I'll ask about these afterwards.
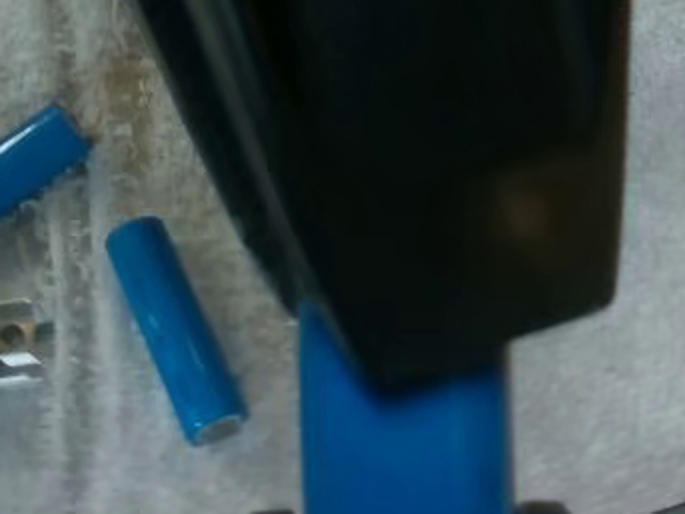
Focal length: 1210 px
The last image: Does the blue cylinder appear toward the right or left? left
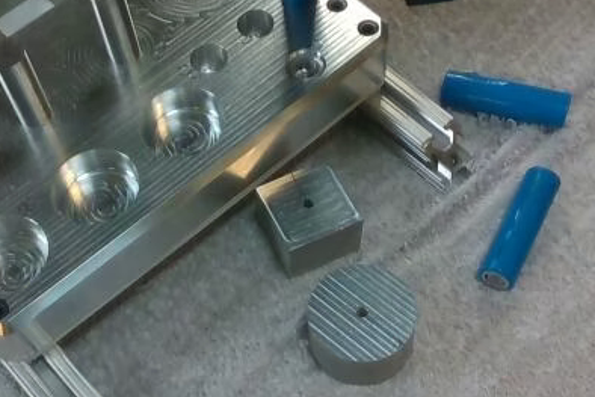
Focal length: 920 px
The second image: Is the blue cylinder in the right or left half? right
